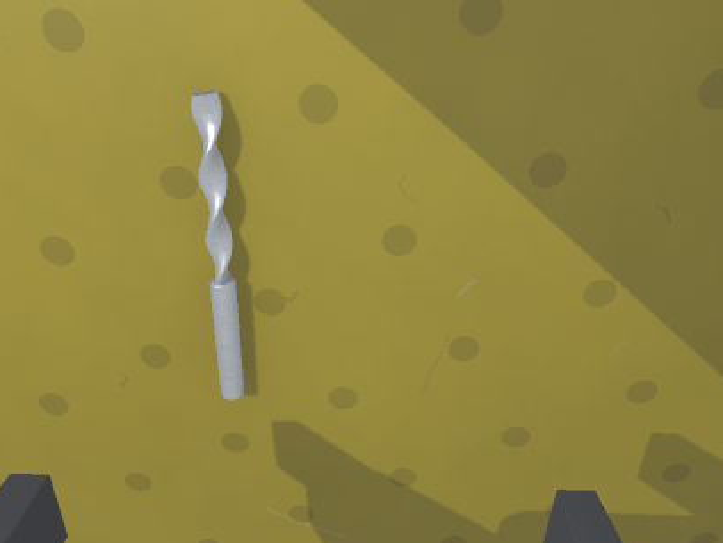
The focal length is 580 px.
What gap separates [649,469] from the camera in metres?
0.19

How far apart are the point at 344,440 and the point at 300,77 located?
114mm

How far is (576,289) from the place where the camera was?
15.6cm

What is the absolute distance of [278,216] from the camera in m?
0.15

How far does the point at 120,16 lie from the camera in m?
0.12

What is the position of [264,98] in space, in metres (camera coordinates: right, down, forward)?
(-0.022, -0.039, 0.131)

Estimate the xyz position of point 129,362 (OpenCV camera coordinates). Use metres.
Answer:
(-0.069, 0.027, 0.172)

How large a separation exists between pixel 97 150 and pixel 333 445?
113 millimetres

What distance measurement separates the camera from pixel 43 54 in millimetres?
127

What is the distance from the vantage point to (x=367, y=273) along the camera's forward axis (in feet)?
0.51

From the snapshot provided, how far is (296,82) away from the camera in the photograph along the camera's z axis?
0.424 feet

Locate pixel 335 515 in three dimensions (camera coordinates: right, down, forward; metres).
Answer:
(-0.009, 0.086, 0.207)

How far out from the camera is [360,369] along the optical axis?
172 mm

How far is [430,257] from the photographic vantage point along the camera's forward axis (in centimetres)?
15.2
